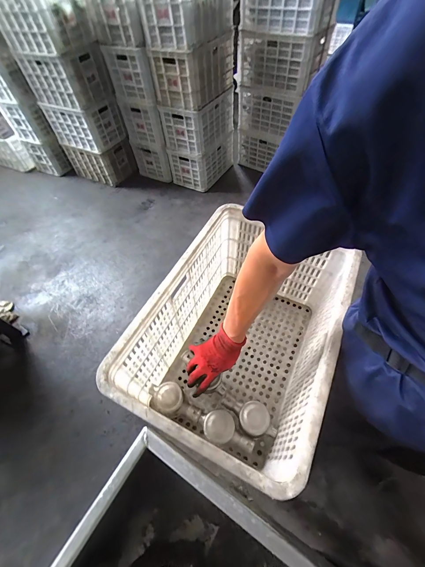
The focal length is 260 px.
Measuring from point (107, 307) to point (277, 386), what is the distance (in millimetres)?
1227

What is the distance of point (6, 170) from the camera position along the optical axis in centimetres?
204.2

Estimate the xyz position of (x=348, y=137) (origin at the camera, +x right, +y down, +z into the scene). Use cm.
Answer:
(9.9, -10.6, 18.6)

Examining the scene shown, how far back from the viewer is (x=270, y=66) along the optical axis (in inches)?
79.52

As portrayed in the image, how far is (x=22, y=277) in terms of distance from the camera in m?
1.700

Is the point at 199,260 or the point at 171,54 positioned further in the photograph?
the point at 171,54

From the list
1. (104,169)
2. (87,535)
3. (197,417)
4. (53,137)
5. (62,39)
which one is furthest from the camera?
(104,169)

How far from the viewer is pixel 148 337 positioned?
1.862 ft

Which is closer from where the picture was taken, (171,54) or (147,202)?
(171,54)

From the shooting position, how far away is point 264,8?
196.6 centimetres

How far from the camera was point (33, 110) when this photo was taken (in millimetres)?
1546

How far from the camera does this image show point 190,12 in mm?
1664

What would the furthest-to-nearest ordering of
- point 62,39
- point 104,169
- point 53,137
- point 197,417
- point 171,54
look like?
point 104,169
point 53,137
point 171,54
point 62,39
point 197,417

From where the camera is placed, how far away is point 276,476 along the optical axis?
44.9cm

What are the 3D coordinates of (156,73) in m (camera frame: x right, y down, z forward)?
(-0.349, -1.313, 1.599)

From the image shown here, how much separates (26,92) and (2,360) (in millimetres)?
1510

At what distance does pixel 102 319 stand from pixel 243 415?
3.942ft

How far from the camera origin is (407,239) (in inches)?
8.50

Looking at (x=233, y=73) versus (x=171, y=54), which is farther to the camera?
(x=233, y=73)

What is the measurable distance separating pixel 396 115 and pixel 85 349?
5.301ft

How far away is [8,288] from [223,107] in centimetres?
208.1

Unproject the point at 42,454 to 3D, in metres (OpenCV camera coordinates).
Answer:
(-0.775, 0.781, 1.170)

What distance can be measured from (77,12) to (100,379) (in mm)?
1759
